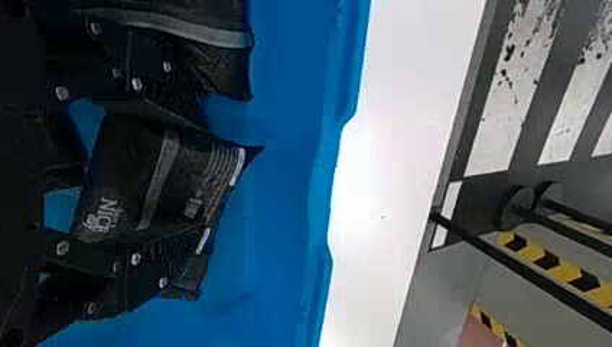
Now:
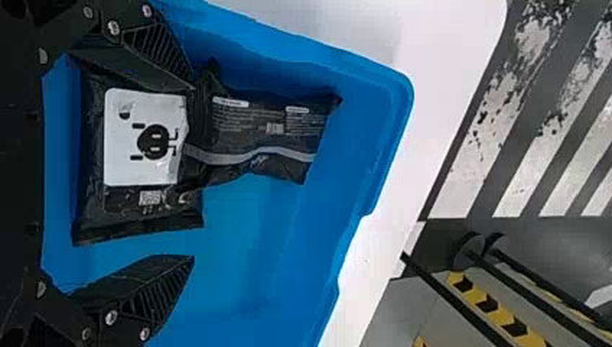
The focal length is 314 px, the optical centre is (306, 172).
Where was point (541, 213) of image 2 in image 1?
[595, 152]
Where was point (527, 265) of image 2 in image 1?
[586, 212]
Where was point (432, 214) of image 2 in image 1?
[468, 172]
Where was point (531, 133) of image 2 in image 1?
[571, 62]
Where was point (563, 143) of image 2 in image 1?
[610, 68]
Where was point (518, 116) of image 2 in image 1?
[553, 44]
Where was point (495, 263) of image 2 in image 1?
[549, 215]
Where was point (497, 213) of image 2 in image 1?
[542, 159]
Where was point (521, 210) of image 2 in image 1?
[571, 152]
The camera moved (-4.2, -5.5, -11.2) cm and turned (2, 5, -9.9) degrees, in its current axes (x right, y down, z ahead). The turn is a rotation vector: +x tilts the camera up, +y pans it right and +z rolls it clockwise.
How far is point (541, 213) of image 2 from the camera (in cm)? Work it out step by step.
In image 1: (595, 152)
Lens distortion: small
Corrected for the turn = (595, 152) rotated by (-2, -5, 9.9) degrees = (547, 208)
Parallax in x = 547 - 541 = 6 px, too small to triangulate
Depth by eye ≈ 264.4 cm
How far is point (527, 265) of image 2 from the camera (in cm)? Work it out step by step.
In image 1: (586, 212)
Lens distortion: small
Corrected for the turn = (586, 212) rotated by (-2, -5, 9.9) degrees = (531, 263)
Parallax in x = 531 - 527 = 4 px, too small to triangulate
Depth by eye ≈ 302.7 cm
